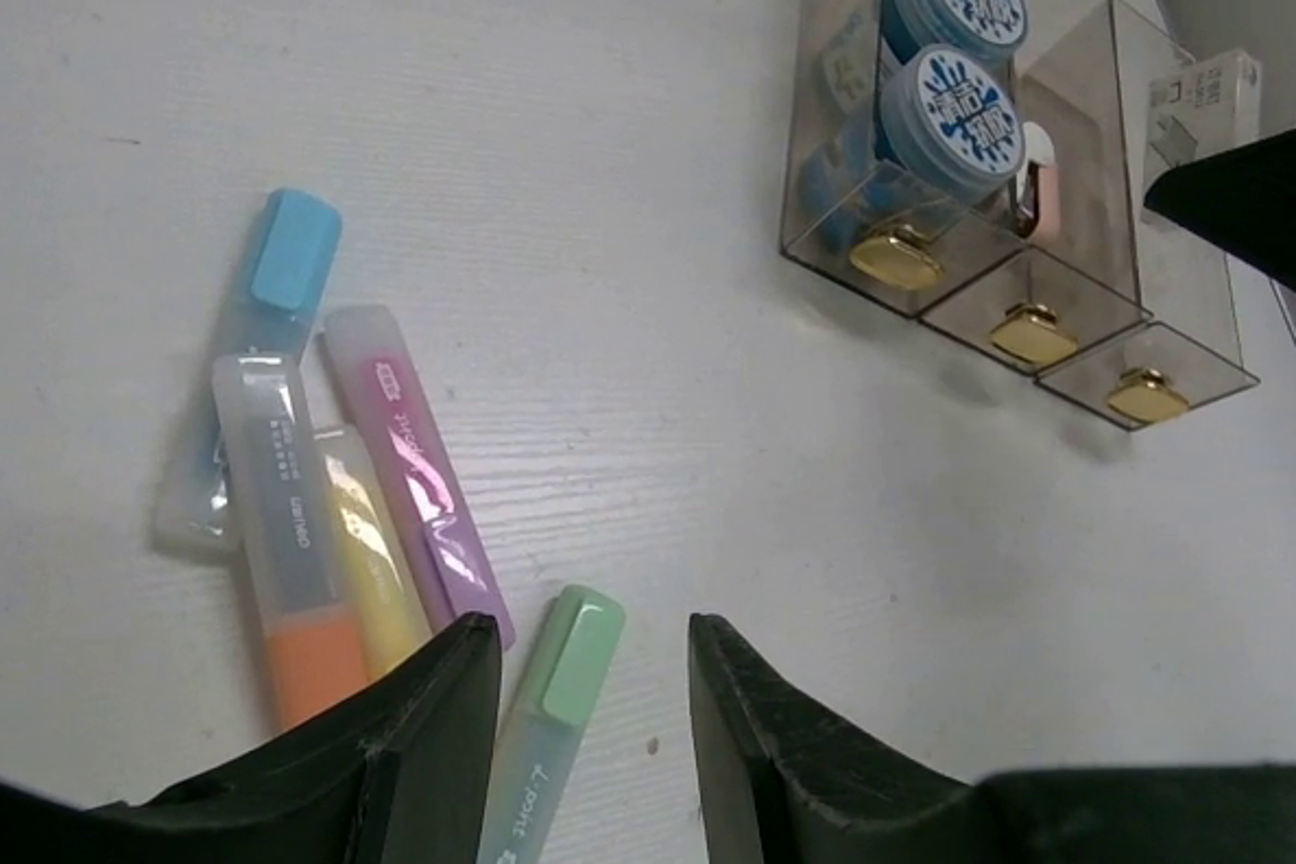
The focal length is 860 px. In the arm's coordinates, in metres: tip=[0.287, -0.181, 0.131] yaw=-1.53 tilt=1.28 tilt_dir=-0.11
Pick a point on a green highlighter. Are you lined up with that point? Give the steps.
Green highlighter: pixel (568, 664)
Spot straight below the gripper: (425, 719)
Gap right in the picture ≈ 0.040 m
Gap up in the picture ≈ 0.016 m
Picture right, in the arm's axes = (cos(yaw), sin(yaw)) = (cos(-1.53), sin(-1.53)) = (0.041, -0.999)
Picture up, in the arm's axes = (-sin(yaw), cos(yaw)) = (0.999, 0.041)
Move = gap right × picture right + gap up × picture up = 0.040 × (0.041, -0.999) + 0.016 × (0.999, 0.041) = (0.018, -0.039) m
Target = tip + move = (0.287, -0.181) + (0.018, -0.039) = (0.305, -0.220) m
Distance to move = √(0.018² + (-0.039)²) = 0.043 m
Lined up (within 0.02 m)? 0.043 ≥ 0.02, so no
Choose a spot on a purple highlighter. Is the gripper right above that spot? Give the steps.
Purple highlighter: pixel (380, 387)
Spot straight below the gripper: (425, 719)
Gap right in the picture ≈ -0.025 m
Gap up in the picture ≈ 0.097 m
Picture right, in the arm's axes = (cos(yaw), sin(yaw)) = (cos(-1.53), sin(-1.53)) = (0.041, -0.999)
Picture up, in the arm's axes = (-sin(yaw), cos(yaw)) = (0.999, 0.041)
Move = gap right × picture right + gap up × picture up = -0.025 × (0.041, -0.999) + 0.097 × (0.999, 0.041) = (0.096, 0.029) m
Target = tip + move = (0.287, -0.181) + (0.096, 0.029) = (0.383, -0.152) m
Distance to move = √(0.096² + 0.029²) = 0.100 m
Lined up (within 0.02 m)? 0.100 ≥ 0.02, so no
